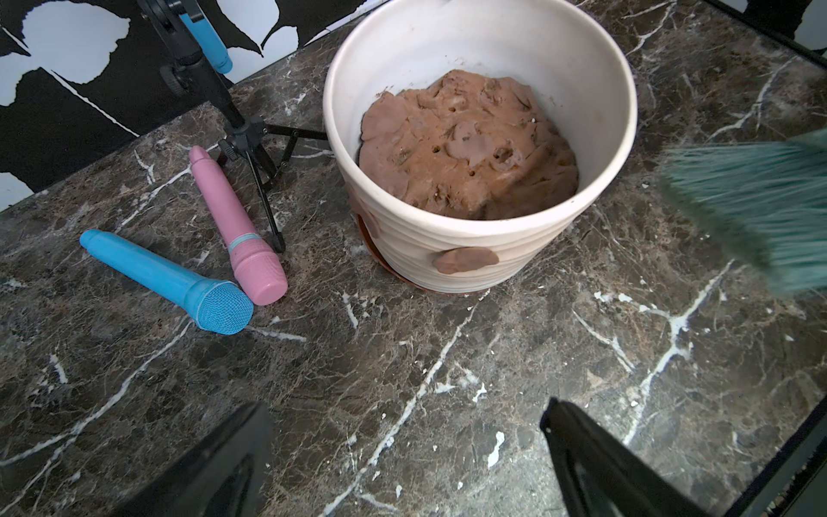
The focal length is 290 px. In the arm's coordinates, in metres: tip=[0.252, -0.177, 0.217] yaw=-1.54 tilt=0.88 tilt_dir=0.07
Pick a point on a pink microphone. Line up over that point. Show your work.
Pink microphone: pixel (254, 259)
Going straight down, the gripper lands at: (419, 395)
Error right in the image ≈ -0.164 m
Error up in the image ≈ 0.120 m
Image right, in the arm's axes = (cos(yaw), sin(yaw)) = (cos(-1.54), sin(-1.54)) = (0.031, -1.000)
Image up, in the arm's axes = (-sin(yaw), cos(yaw)) = (1.000, 0.031)
Move = error right * image right + error up * image up = -0.164 * (0.031, -1.000) + 0.120 * (1.000, 0.031) = (0.115, 0.168) m
New position = tip + move = (0.252, -0.177) + (0.115, 0.168) = (0.367, -0.009) m
Distance to move = sqrt(0.115^2 + 0.168^2) = 0.204 m
Lined up to begin with (within 0.02 m)? 0.204 >= 0.02, so no
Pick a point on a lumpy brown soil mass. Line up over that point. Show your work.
Lumpy brown soil mass: pixel (463, 147)
Going straight down, the gripper lands at: (419, 395)
Error right in the image ≈ 0.043 m
Error up in the image ≈ 0.177 m
Image right, in the arm's axes = (cos(yaw), sin(yaw)) = (cos(-1.54), sin(-1.54)) = (0.031, -1.000)
Image up, in the arm's axes = (-sin(yaw), cos(yaw)) = (1.000, 0.031)
Move = error right * image right + error up * image up = 0.043 * (0.031, -1.000) + 0.177 * (1.000, 0.031) = (0.178, -0.038) m
New position = tip + move = (0.252, -0.177) + (0.178, -0.038) = (0.430, -0.215) m
Distance to move = sqrt(0.178^2 + (-0.038)^2) = 0.182 m
Lined up to begin with (within 0.02 m)? 0.182 >= 0.02, so no
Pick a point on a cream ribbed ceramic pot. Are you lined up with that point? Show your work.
Cream ribbed ceramic pot: pixel (538, 42)
Going straight down, the gripper lands at: (419, 395)
Error right in the image ≈ 0.106 m
Error up in the image ≈ 0.245 m
Image right, in the arm's axes = (cos(yaw), sin(yaw)) = (cos(-1.54), sin(-1.54)) = (0.031, -1.000)
Image up, in the arm's axes = (-sin(yaw), cos(yaw)) = (1.000, 0.031)
Move = error right * image right + error up * image up = 0.106 * (0.031, -1.000) + 0.245 * (1.000, 0.031) = (0.248, -0.098) m
New position = tip + move = (0.252, -0.177) + (0.248, -0.098) = (0.500, -0.275) m
Distance to move = sqrt(0.248^2 + (-0.098)^2) = 0.267 m
Lined up (within 0.02 m)? 0.267 >= 0.02, so no
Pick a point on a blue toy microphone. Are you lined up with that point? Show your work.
Blue toy microphone: pixel (216, 304)
Going straight down, the gripper lands at: (419, 395)
Error right in the image ≈ -0.195 m
Error up in the image ≈ 0.078 m
Image right, in the arm's axes = (cos(yaw), sin(yaw)) = (cos(-1.54), sin(-1.54)) = (0.031, -1.000)
Image up, in the arm's axes = (-sin(yaw), cos(yaw)) = (1.000, 0.031)
Move = error right * image right + error up * image up = -0.195 * (0.031, -1.000) + 0.078 * (1.000, 0.031) = (0.072, 0.197) m
New position = tip + move = (0.252, -0.177) + (0.072, 0.197) = (0.324, 0.020) m
Distance to move = sqrt(0.072^2 + 0.197^2) = 0.210 m
Lined up (within 0.02 m)? 0.210 >= 0.02, so no
